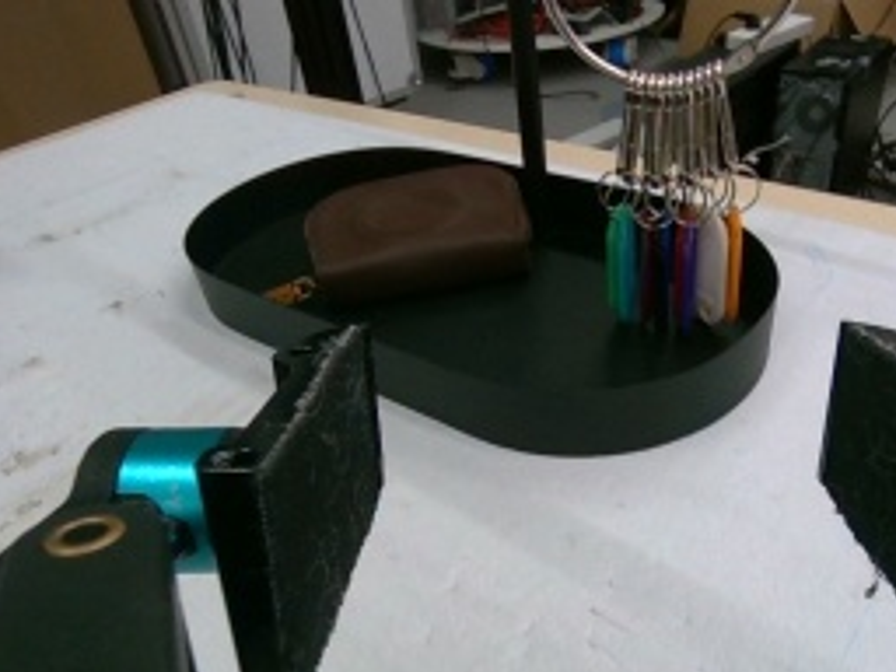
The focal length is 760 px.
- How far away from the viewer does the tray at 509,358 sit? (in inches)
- It's roughly 12.5 in from the lens.
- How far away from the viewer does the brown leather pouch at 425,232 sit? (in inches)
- It's roughly 13.9 in from the lens.
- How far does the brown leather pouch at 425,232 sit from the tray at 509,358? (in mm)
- My estimate is 81 mm.
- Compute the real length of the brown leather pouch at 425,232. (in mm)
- Approximately 101 mm.
